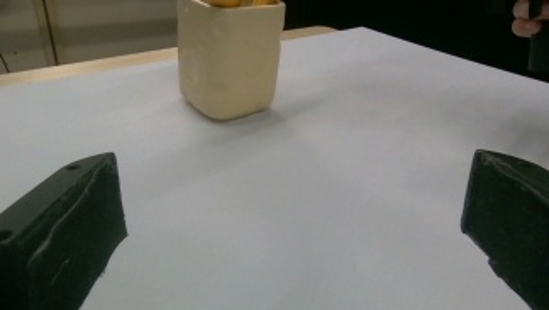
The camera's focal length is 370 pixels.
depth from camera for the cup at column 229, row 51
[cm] 31.3 cm.
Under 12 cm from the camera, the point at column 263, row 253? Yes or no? No.
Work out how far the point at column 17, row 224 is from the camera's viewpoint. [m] 0.059 m.
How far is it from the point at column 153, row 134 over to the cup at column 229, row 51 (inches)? 4.0 in.
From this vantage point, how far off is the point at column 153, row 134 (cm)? 32.5 cm.
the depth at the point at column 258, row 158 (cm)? 31.2 cm.
